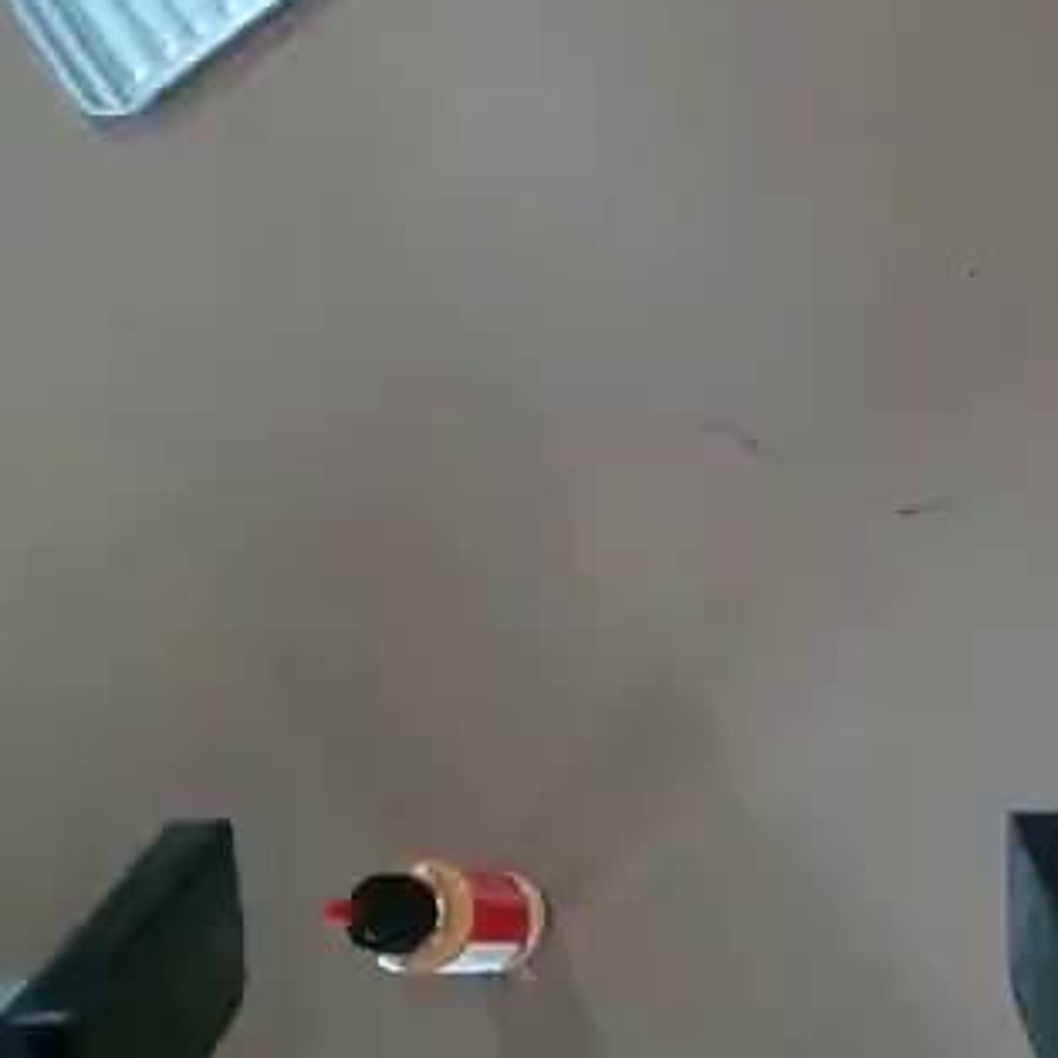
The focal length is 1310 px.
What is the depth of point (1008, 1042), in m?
0.413
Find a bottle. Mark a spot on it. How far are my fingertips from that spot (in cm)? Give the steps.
Where the fingertips would meet: at (635, 823), depth ≈ 15.6 cm
Bottle: at (447, 921), depth ≈ 38.8 cm
Ahead = object depth - fingertip depth = 38.8 - 15.6 = 23.2 cm
Right of the fingertips ≈ -6.9 cm
Down from the fingertips ≈ 11.1 cm
Distance = √(ahead² + right² + down²) = √(23.2² + (-6.9)² + 11.1²) = 26.6 cm
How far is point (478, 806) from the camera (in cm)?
48.3
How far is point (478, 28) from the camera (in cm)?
63.3
